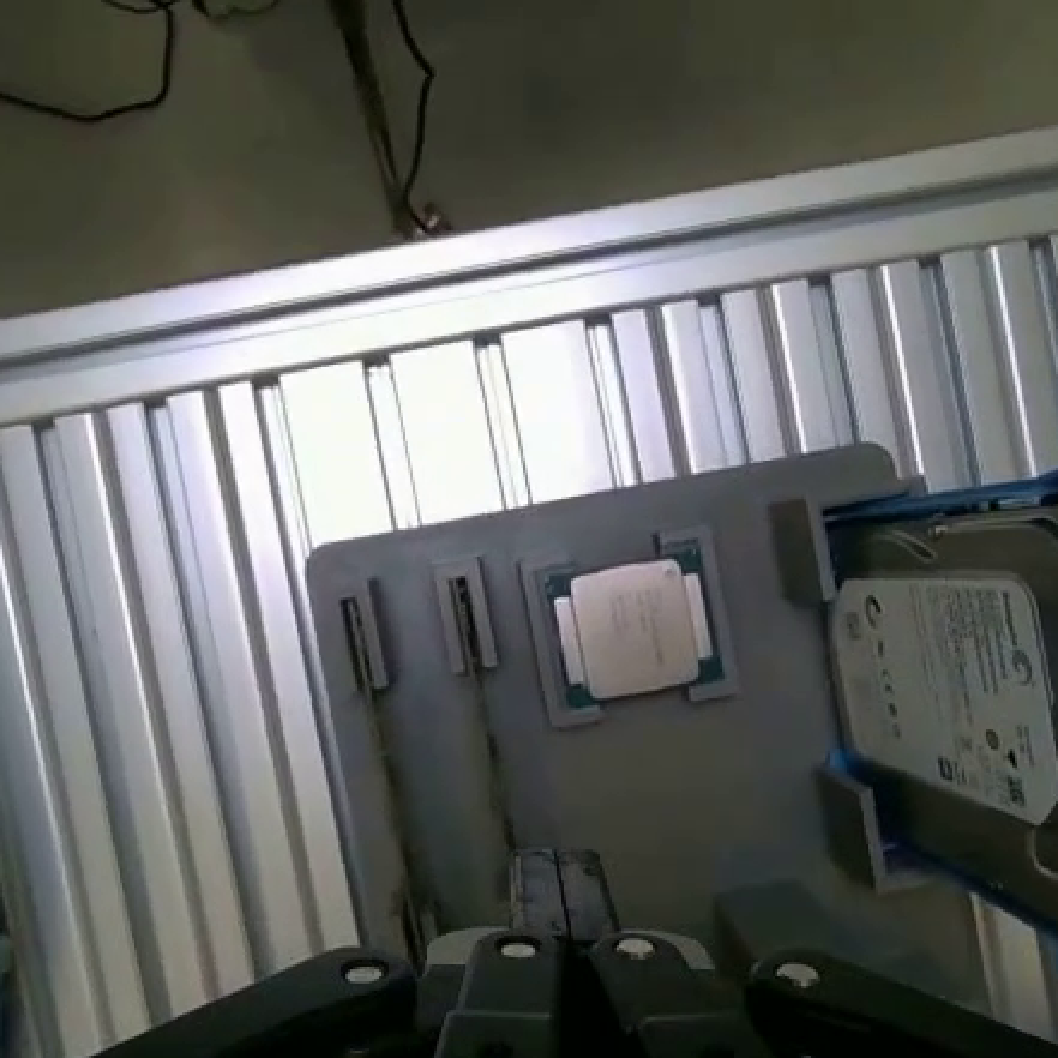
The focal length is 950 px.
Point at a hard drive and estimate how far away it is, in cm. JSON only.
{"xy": [1037, 756], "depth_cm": 21.3}
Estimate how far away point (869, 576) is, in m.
0.282
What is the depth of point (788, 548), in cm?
31.4
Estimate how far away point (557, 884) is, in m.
0.136
